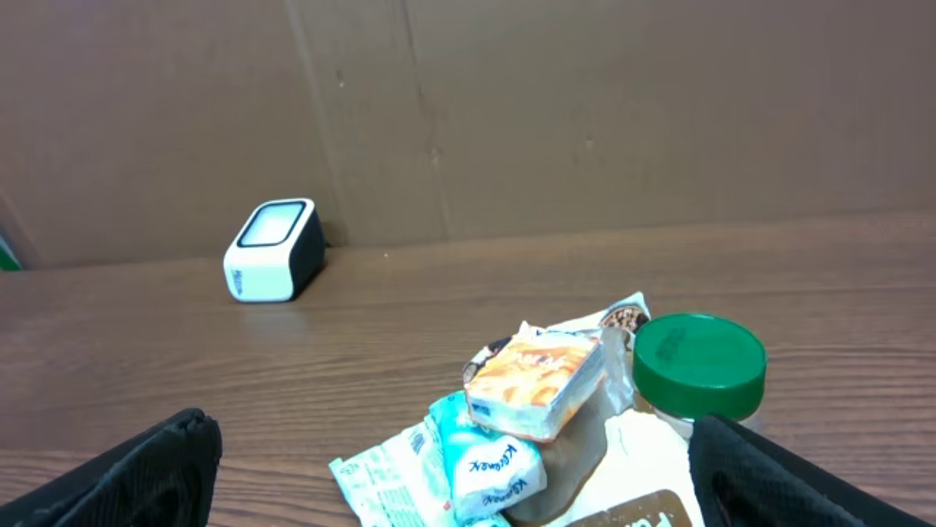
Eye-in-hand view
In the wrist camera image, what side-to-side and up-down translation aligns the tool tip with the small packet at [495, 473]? right 1.5 centimeters / down 12.0 centimeters
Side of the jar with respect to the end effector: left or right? right
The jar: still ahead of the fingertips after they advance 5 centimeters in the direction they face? yes
